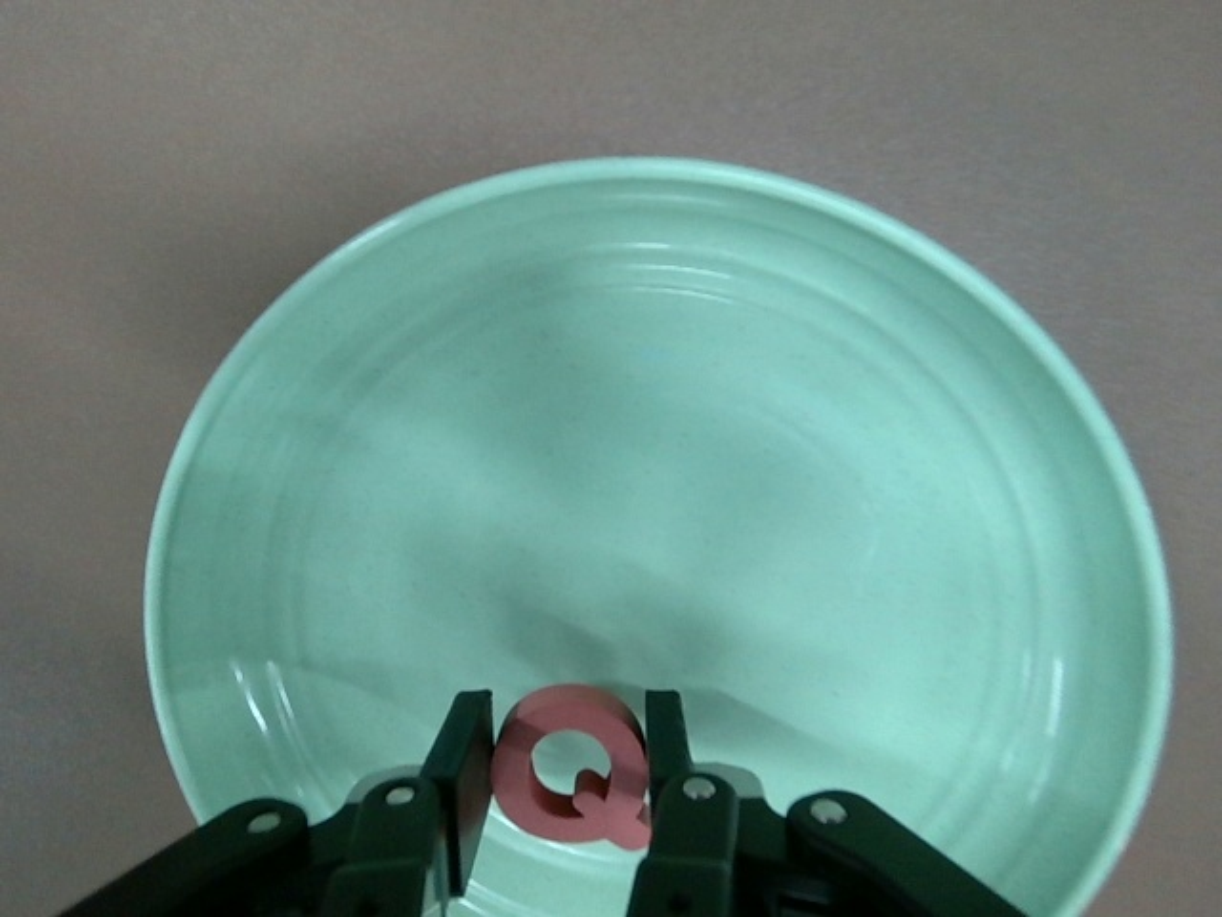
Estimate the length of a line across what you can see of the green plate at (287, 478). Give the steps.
Actual size ≈ 18.2 cm
Edge pixels: (172, 459), (1164, 573)
Size in the image = √((1164 − 172)² + (573 − 459)²) = 999 px
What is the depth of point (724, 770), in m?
0.132
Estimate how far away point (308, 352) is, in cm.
14.2
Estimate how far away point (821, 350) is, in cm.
14.6
